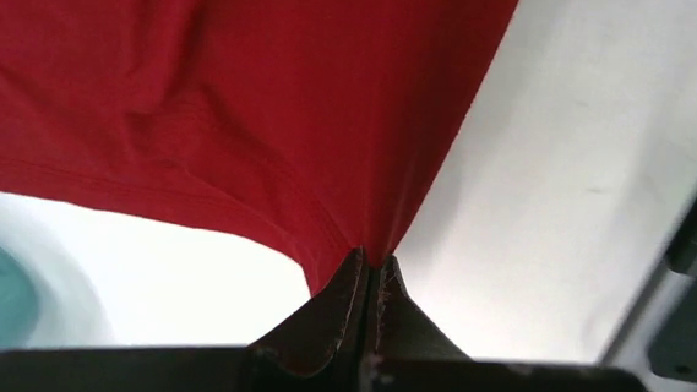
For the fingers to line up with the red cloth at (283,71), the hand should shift 36 millimetres to the left.
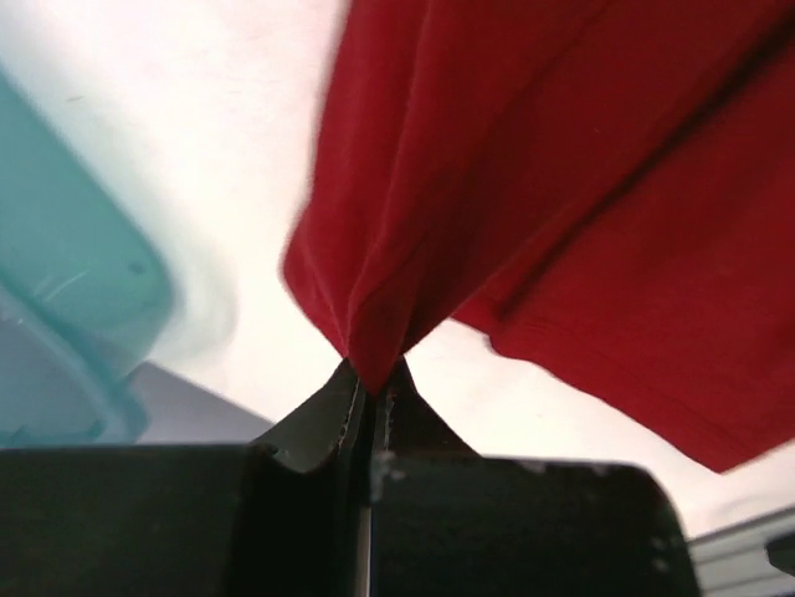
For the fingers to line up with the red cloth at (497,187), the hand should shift 34 millimetres to the right.
